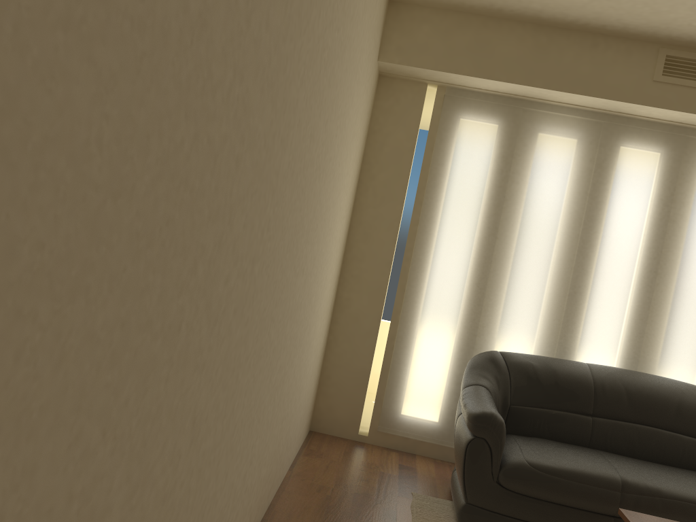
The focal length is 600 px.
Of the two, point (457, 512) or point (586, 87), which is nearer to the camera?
point (457, 512)

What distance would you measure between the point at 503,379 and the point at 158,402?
9.88 feet

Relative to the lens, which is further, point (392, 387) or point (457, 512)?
point (392, 387)

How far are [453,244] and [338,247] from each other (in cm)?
89

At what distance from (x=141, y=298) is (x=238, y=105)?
527 mm

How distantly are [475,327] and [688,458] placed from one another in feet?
4.91

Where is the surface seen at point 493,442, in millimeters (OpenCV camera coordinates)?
(772, 963, 3205)

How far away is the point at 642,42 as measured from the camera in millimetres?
3821

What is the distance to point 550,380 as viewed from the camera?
3.79 metres

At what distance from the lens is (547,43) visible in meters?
3.88

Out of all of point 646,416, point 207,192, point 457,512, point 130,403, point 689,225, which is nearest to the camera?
point 130,403

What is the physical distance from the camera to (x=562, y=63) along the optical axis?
3868 mm

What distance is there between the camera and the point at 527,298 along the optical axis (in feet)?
13.7

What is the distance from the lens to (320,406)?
4.35 meters

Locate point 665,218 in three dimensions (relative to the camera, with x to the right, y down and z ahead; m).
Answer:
(2.16, -0.29, 4.09)

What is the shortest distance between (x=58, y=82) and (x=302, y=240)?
1826mm

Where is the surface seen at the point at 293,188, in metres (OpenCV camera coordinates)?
(-0.19, -0.25, 2.12)

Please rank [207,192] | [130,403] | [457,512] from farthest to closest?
1. [457,512]
2. [207,192]
3. [130,403]

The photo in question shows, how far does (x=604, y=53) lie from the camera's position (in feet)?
12.6

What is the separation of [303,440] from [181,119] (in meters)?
3.35

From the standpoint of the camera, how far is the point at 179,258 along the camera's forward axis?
1169mm

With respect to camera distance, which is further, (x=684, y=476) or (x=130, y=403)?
(x=684, y=476)

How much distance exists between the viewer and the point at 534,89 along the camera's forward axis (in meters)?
3.93
